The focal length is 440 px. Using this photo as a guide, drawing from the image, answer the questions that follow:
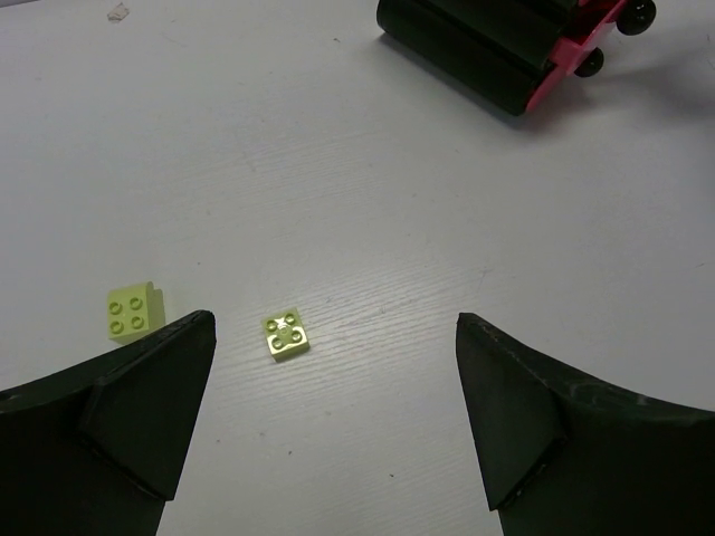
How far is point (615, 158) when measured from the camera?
447 mm

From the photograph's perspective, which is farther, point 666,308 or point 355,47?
point 355,47

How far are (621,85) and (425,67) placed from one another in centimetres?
22.0

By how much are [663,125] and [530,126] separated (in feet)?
0.470

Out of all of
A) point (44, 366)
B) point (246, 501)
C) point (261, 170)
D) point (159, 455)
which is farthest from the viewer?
point (261, 170)

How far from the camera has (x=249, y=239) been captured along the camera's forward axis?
41.2 cm

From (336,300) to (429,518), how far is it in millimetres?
186

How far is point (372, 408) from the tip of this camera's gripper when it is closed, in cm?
22.8

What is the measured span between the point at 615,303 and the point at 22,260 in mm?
543

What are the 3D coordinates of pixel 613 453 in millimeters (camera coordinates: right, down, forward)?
(37, 25, 60)

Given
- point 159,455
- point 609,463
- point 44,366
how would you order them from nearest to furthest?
point 609,463 < point 159,455 < point 44,366

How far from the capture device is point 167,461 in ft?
0.369

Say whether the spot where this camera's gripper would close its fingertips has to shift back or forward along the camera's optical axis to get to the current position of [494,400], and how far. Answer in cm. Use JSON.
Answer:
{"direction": "back", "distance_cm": 4.0}

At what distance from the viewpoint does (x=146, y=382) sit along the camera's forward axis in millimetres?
101

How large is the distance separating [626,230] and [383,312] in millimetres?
248

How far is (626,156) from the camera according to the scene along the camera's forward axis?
1.469 feet

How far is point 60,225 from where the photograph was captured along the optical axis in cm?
41.7

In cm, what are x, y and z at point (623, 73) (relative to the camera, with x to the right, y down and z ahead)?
(31.0, -22.5, 48.9)

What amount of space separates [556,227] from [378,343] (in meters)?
0.207

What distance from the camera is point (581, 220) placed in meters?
0.420

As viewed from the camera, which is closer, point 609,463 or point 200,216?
point 609,463

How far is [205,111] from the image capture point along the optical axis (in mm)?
467

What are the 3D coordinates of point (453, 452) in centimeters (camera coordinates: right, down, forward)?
(8.2, 14.2, 34.4)

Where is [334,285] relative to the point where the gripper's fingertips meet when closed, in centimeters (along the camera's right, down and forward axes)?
(-0.8, -0.5, 24.6)

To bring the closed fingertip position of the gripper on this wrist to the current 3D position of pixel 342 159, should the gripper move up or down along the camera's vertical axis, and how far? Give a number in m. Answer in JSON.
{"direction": "up", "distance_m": 0.132}

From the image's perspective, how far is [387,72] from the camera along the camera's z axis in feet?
1.601

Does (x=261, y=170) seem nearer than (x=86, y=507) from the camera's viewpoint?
No
